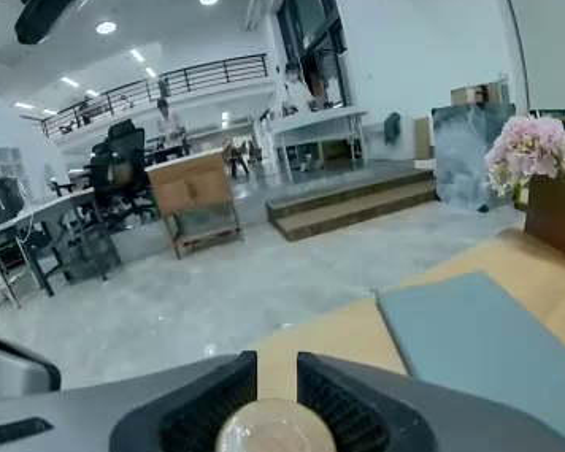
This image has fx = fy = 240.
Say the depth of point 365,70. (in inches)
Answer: Maybe 119.9 in.
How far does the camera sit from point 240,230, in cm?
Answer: Somewhere near 209.8 cm.
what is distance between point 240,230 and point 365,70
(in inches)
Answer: 116.4 in or so.
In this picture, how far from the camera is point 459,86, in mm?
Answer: I'd say 1820 mm.
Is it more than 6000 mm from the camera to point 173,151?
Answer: No
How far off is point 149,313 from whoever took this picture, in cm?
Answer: I'd estimate 121.0 cm.
